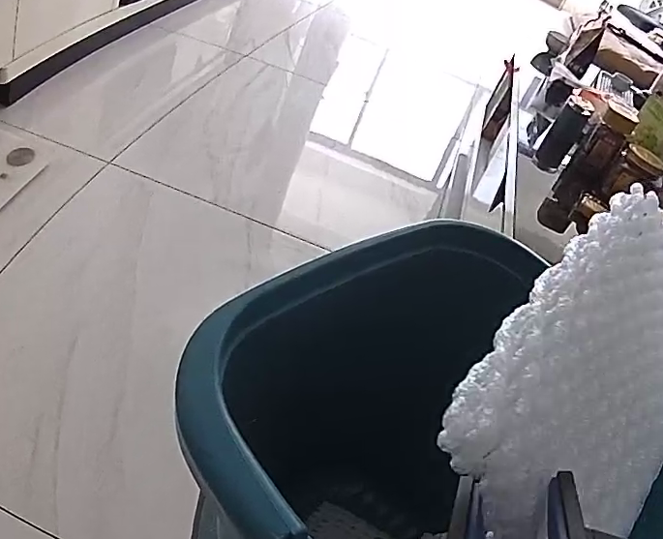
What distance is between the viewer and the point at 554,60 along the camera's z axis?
4.773ft

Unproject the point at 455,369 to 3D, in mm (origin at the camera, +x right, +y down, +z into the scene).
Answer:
(62, 50, 290)

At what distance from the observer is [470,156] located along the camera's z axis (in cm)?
171.8

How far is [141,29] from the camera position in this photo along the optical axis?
6.008 ft

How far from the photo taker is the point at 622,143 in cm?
92.8

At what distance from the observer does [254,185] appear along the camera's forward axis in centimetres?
137.1

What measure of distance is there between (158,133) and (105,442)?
84.9 centimetres

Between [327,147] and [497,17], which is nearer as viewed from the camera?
[327,147]

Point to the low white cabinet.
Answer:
(21, 6)

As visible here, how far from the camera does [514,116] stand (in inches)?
47.92

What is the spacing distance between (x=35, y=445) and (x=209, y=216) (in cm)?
61.7

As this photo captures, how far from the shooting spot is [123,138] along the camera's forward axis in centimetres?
136.5

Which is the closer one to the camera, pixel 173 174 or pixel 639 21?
pixel 173 174

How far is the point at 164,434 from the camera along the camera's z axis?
2.763 ft

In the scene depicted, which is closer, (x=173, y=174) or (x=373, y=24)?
(x=173, y=174)

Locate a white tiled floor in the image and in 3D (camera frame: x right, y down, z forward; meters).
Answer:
(21, 336), at (-0.530, 0.090, 0.896)

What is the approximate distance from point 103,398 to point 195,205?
1.695 feet

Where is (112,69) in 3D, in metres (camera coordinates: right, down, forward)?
(-0.673, -0.579, 1.597)

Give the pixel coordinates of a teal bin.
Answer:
(275,383)

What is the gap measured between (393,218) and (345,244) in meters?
0.190
